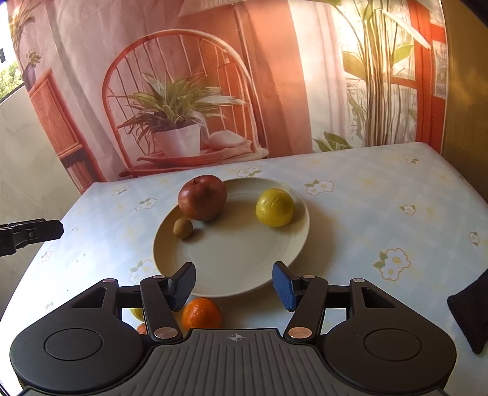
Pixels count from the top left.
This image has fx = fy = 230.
* **the yellow fruit est. width:** 5 cm.
* **the red apple aperture needed:** 6 cm.
* **the small brown kiwi/the yellow fruit closer to camera:** The yellow fruit.
* **direct distance the yellow fruit at (275,207)–the pale floral cloth at (381,213):** 15 cm.
* **the small brown kiwi breadth:** 3 cm.
* **the orange or the cream plate in front:** The orange.
